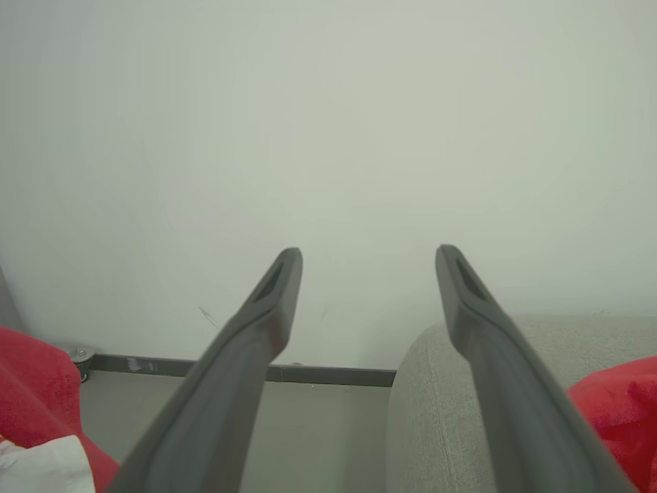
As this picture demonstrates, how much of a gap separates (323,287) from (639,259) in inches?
24.71

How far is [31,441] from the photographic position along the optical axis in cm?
22.7

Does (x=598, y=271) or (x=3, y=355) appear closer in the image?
(x=3, y=355)

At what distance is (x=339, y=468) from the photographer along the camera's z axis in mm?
617

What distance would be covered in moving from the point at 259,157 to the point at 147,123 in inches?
8.22

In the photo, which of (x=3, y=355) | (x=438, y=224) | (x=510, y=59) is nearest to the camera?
(x=3, y=355)

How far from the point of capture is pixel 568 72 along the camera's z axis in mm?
516

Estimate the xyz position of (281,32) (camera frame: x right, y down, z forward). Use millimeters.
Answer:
(-72, -335, 561)

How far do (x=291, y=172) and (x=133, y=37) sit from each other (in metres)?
0.33

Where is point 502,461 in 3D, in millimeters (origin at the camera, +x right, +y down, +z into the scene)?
(34, 42, 61)

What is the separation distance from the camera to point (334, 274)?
709 mm

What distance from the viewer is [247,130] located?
2.054ft

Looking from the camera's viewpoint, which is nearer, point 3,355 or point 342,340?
point 3,355

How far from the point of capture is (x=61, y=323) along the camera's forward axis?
0.85m

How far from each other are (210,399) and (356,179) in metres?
0.59

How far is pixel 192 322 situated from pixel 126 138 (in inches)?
15.96

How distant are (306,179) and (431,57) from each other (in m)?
0.28

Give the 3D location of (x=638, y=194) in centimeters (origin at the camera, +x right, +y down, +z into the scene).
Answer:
(54.9, -9.4, 56.2)

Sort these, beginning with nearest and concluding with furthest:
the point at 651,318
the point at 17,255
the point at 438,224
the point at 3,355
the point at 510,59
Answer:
the point at 3,355 < the point at 651,318 < the point at 510,59 < the point at 438,224 < the point at 17,255

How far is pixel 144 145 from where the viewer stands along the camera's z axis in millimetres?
664

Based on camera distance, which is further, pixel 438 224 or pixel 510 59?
pixel 438 224

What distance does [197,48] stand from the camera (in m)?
0.59

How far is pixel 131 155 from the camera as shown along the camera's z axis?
0.67 metres
